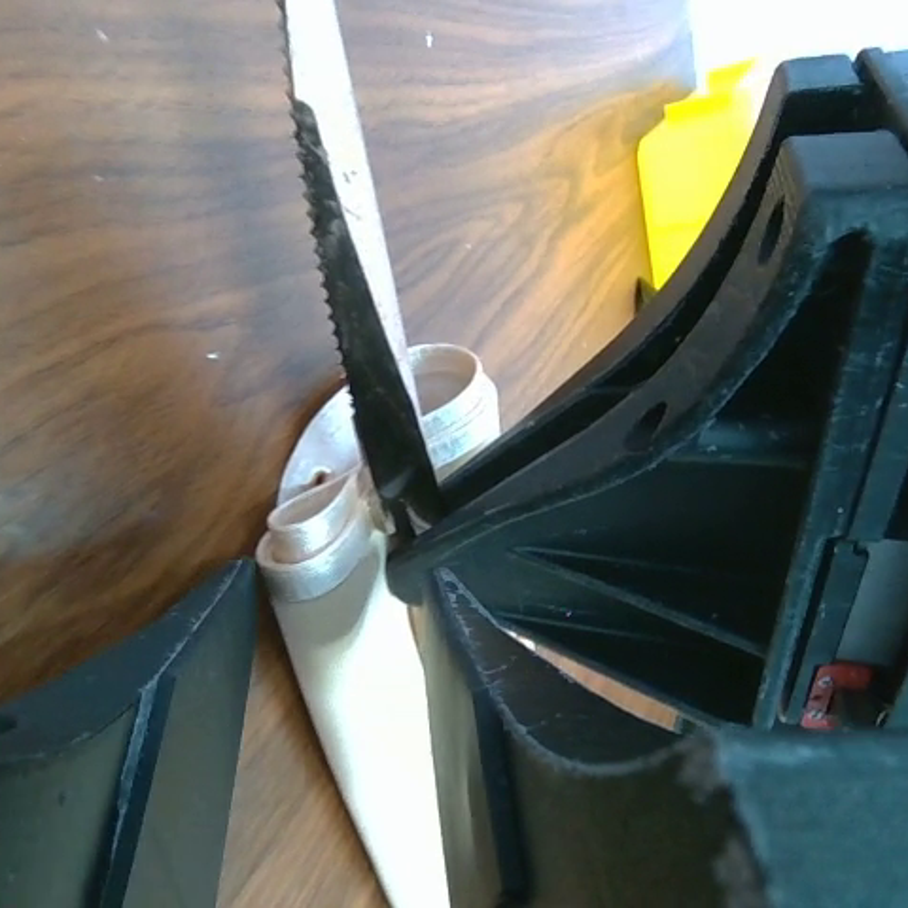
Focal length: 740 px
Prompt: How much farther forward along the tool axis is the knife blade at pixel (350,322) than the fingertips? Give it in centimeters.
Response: Around 2.9 centimeters forward.

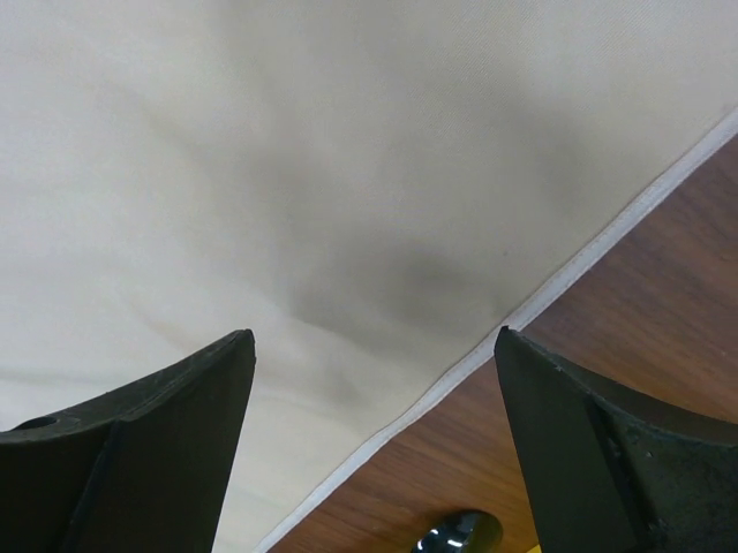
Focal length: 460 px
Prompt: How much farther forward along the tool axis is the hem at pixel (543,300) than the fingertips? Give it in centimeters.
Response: Around 1.3 centimeters forward.

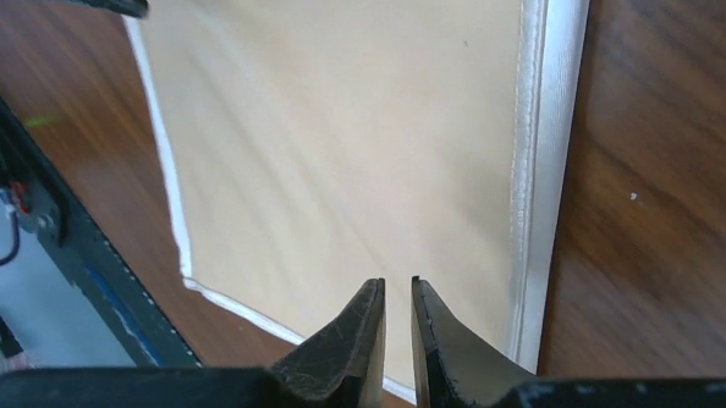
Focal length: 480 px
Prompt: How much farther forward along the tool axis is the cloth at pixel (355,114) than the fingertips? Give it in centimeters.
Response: Around 7.6 centimeters forward.

